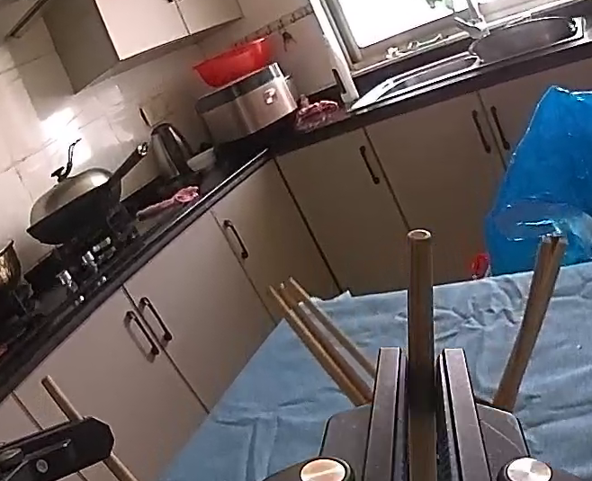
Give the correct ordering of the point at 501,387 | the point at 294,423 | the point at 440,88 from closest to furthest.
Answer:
the point at 501,387
the point at 294,423
the point at 440,88

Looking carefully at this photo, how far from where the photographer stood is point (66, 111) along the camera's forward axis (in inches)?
72.16

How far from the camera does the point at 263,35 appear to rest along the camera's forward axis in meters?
2.23

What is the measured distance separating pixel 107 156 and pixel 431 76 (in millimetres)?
1187

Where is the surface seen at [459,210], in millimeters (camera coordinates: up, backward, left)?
(89, -1620, -492)

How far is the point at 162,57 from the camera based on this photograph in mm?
2195

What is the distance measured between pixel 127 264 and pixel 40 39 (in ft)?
3.38

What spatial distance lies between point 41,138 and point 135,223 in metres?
0.50

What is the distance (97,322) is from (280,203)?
31.64 inches

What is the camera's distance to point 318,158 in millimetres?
1767

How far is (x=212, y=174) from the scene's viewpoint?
1808 millimetres

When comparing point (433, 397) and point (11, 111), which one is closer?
point (433, 397)

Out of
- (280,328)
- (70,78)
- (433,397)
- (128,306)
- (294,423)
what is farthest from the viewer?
(70,78)

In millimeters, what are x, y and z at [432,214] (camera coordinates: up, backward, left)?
(80, -1676, -421)

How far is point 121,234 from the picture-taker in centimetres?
153.9

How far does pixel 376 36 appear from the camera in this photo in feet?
7.05

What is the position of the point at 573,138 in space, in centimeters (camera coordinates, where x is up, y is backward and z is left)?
(15.4, -73.7, -40.8)

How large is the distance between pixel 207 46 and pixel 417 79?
1.07 meters

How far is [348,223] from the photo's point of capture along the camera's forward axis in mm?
1845

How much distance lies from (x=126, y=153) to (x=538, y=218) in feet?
5.42

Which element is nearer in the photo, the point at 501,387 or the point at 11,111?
the point at 501,387

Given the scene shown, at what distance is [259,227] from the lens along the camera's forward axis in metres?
1.73
